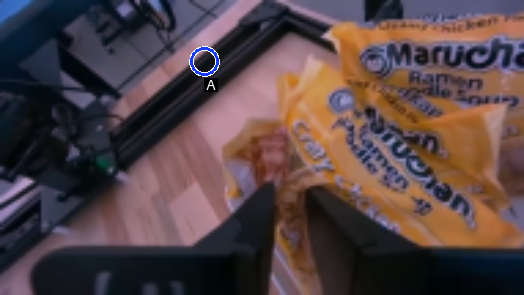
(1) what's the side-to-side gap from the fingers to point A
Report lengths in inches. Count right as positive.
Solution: -4
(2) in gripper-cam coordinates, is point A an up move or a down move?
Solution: up
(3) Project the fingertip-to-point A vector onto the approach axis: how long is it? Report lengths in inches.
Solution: 13
